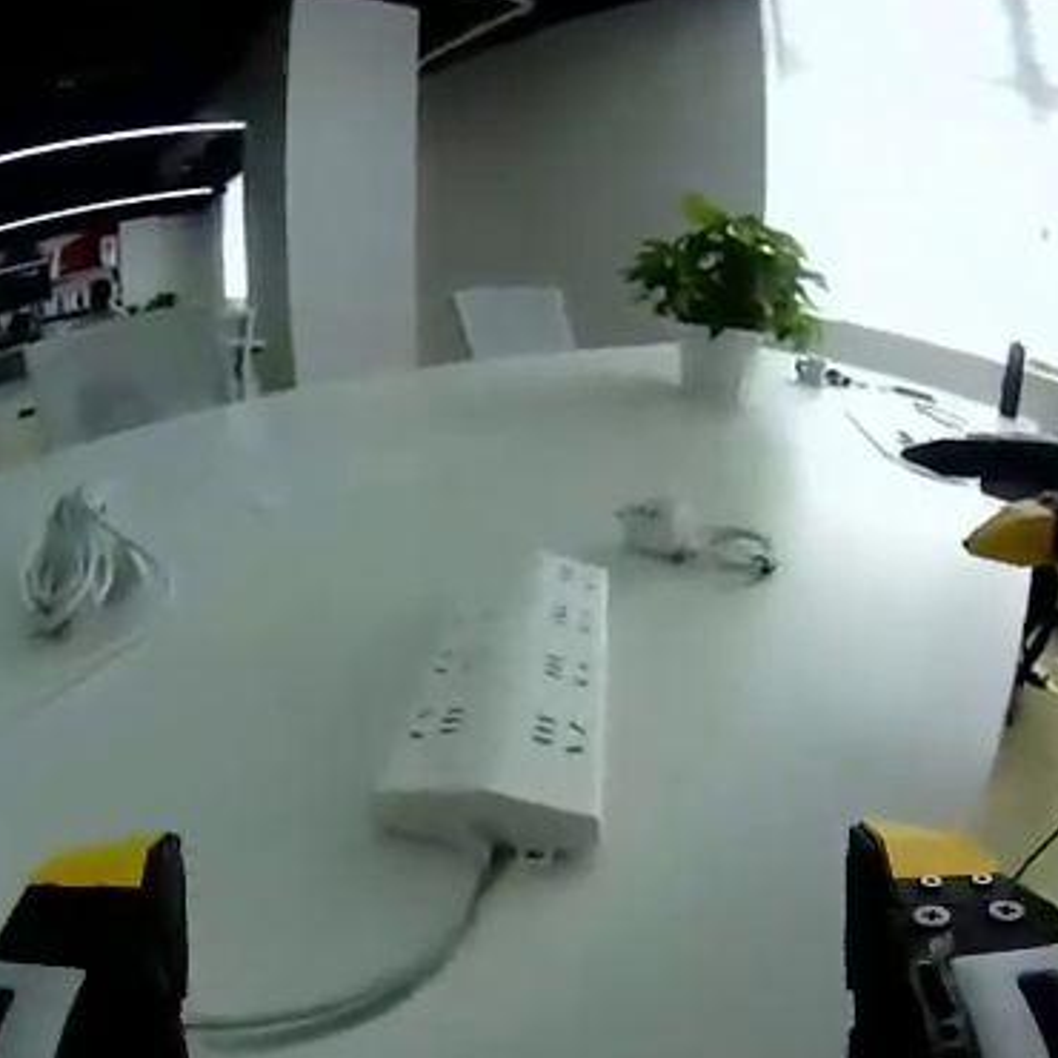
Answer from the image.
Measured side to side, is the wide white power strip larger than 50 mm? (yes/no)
yes
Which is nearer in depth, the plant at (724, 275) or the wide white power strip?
the wide white power strip
